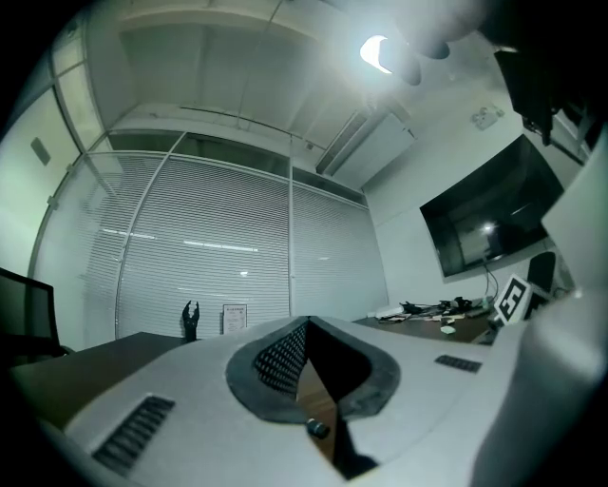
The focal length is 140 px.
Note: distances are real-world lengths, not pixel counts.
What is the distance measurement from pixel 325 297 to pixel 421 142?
2.30m

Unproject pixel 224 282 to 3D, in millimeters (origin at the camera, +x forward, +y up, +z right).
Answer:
(902, -270, -570)

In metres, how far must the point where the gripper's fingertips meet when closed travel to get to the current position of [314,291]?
1.16

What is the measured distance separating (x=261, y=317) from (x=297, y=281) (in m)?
0.40

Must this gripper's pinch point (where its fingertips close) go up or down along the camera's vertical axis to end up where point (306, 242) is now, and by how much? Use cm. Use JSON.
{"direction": "up", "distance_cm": 7.4}

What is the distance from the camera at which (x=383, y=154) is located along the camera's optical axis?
152.2 centimetres

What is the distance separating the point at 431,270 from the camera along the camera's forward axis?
120.5 centimetres

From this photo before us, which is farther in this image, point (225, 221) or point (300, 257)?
point (300, 257)

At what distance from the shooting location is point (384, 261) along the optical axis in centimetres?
175.8

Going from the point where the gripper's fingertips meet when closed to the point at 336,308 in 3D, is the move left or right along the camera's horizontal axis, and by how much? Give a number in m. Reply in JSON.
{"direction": "right", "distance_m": 0.270}

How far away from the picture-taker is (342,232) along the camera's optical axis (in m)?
1.62

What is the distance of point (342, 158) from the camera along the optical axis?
1661mm

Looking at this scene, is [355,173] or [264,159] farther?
[355,173]

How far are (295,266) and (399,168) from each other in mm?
1955

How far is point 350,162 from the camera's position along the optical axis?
169.9 cm

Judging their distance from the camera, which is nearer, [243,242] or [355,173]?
[243,242]

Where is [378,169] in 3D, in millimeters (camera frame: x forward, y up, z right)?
(1758, 1046, 1006)

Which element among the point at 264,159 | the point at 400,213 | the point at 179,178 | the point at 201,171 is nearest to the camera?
the point at 179,178

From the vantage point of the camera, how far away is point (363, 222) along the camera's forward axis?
6.242ft

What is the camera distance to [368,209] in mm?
2079

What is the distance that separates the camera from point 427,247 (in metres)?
1.28

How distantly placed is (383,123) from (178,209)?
211.1 centimetres

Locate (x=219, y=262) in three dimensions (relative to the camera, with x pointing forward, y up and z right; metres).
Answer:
(0.930, -0.134, -0.620)

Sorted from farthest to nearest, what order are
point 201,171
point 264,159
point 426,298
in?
1. point 264,159
2. point 426,298
3. point 201,171

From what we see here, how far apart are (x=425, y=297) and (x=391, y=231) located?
897 millimetres

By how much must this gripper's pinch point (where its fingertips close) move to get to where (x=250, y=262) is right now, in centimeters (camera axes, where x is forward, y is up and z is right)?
(93.0, -8.9, -43.5)

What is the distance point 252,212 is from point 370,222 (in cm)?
163.3
